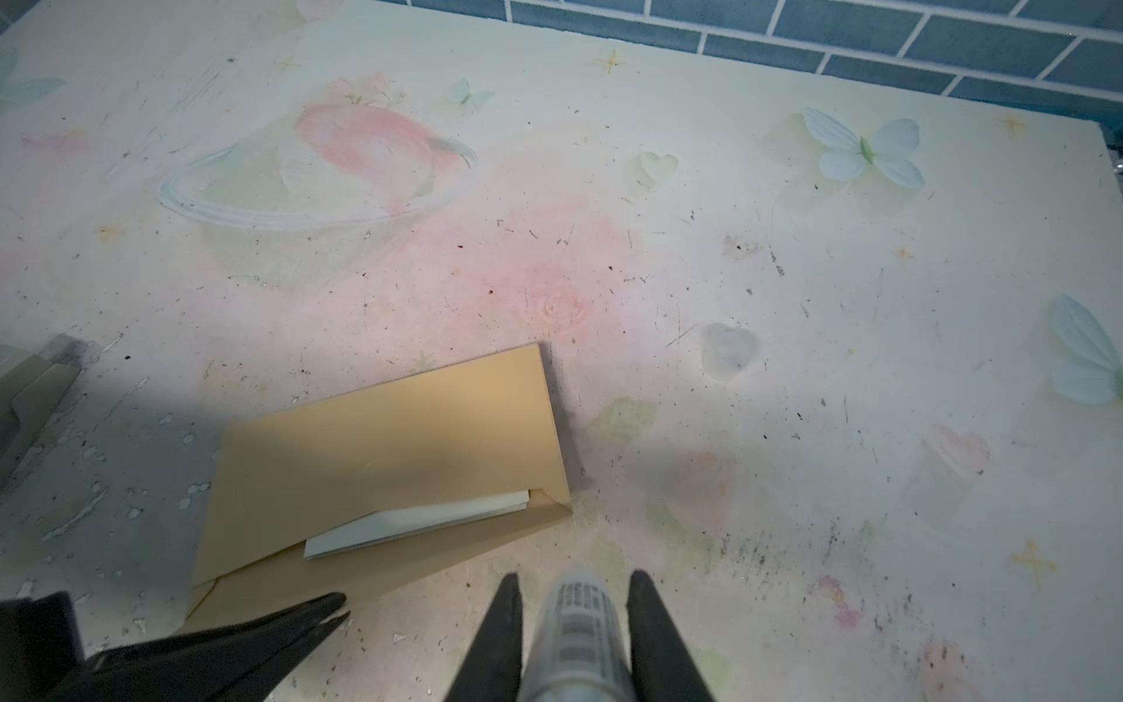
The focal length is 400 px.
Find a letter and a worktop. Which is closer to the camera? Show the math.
Letter: pixel (419, 522), depth: about 23.7 cm
Worktop: pixel (790, 305), depth: about 30.1 cm
Depths: 23.7 < 30.1
Answer: letter
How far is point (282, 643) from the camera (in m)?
0.148
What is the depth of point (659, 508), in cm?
25.0
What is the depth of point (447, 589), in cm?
23.3
